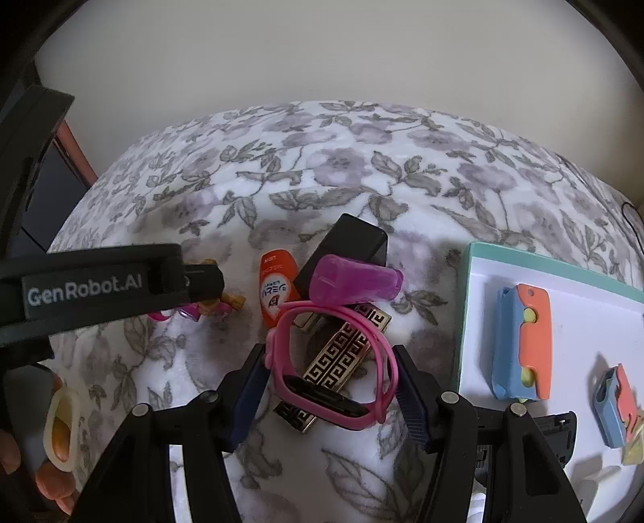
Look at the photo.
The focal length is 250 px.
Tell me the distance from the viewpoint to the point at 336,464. ~10.8 cm
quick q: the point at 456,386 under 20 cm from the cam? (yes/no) Yes
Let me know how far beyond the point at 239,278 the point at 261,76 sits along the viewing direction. ~15.5 cm
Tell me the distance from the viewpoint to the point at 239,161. ~26.3 cm
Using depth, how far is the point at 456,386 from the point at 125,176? ~60.5 cm
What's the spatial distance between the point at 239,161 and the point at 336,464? ~31.3 cm
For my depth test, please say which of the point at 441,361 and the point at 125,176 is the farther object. The point at 125,176
